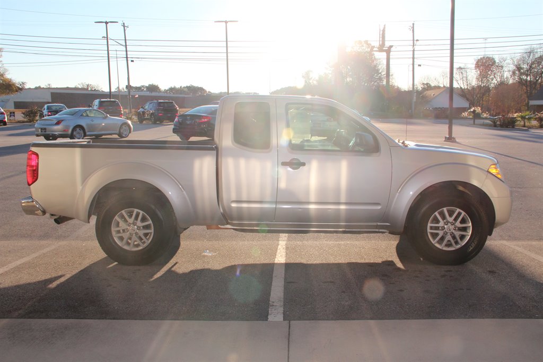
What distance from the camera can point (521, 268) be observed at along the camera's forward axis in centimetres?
537

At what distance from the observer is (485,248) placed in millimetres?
6242

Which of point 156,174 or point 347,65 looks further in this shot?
point 347,65

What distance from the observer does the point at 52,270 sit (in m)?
5.40

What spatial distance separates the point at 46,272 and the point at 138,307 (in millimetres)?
1583

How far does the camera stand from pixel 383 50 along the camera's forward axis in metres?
63.4

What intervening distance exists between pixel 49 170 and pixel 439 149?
4.58 m

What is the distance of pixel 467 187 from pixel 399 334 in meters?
2.36

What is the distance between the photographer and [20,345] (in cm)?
371

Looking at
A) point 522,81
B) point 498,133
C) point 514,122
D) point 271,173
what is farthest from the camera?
point 522,81

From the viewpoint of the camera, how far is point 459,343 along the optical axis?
370 cm

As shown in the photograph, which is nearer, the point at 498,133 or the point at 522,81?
the point at 498,133

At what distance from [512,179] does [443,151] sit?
289 inches

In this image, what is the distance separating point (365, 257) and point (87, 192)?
135 inches

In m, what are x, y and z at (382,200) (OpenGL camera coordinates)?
(1.26, -0.23, -5.39)

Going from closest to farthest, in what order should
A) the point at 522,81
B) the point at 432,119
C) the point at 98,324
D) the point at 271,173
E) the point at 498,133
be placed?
the point at 98,324
the point at 271,173
the point at 498,133
the point at 432,119
the point at 522,81

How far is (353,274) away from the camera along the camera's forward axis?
5.27 m

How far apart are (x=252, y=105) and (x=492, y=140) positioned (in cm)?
2327

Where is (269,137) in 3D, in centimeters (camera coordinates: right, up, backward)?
(-3, 50, -542)

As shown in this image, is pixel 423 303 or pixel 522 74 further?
pixel 522 74

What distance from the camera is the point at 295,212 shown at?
539 centimetres

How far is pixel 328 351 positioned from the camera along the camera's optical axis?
3588 mm

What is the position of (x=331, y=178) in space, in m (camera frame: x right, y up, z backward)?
(0.68, 0.03, -5.37)
